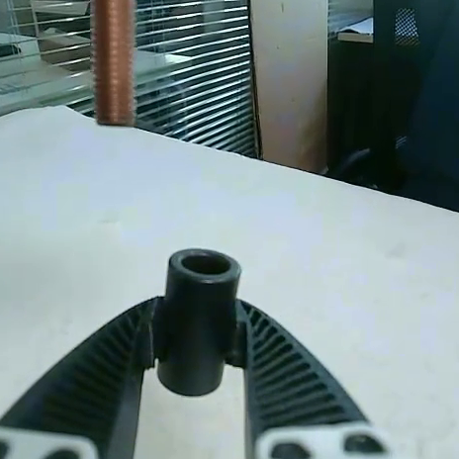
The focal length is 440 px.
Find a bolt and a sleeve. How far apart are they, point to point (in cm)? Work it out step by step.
Bolt: pixel (113, 59), depth ~ 8.9 cm
Sleeve: pixel (199, 318), depth ~ 12.0 cm
Gap across the image ~ 5.9 cm
Depth gap = 12.0 - 8.9 = 3.1 cm
Total distance = sqrt(gap across the image**2 + depth gap**2) = sqrt(5.9**2 + 3.1**2) = 6.7 cm
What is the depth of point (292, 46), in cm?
114.5
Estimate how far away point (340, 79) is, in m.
1.42
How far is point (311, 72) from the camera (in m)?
1.26
